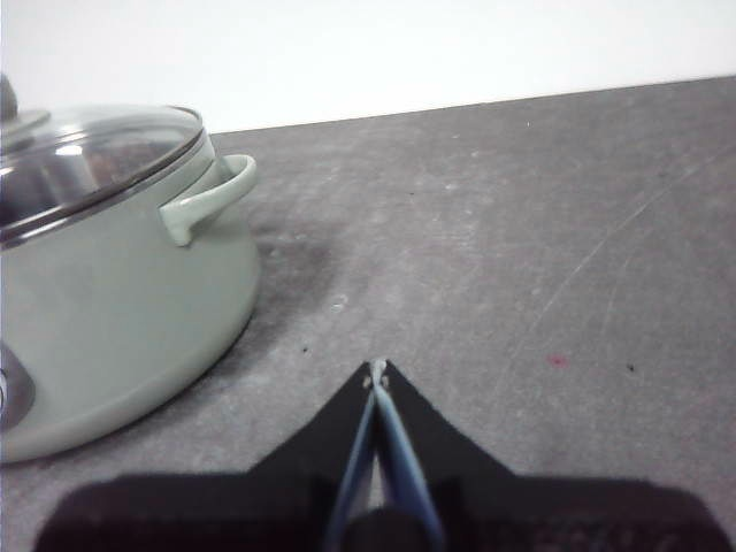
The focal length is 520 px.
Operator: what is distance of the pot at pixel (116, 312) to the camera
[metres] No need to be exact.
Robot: 0.27 metres or so.
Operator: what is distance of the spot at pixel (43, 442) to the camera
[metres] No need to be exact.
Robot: 0.27 metres or so.
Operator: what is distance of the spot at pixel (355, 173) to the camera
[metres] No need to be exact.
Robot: 0.60 metres or so.
